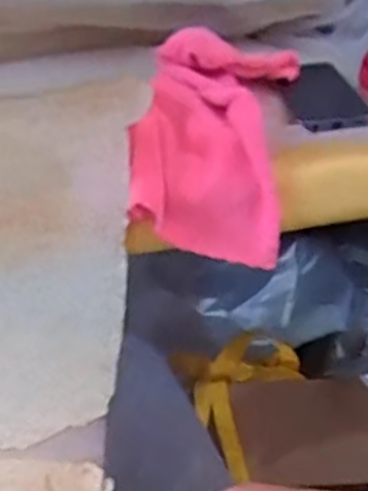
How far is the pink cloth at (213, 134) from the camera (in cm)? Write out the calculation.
Opposite edges: (207, 29), (208, 258)
True size ≈ 21.7 cm
Size in the image = √((208 - 207)² + (258 - 29)²) = 229 px
Focal length ≈ 680 px
Depth = focal length · true size / size in the image = 680 · 21.7 / 229 = 64.4 cm
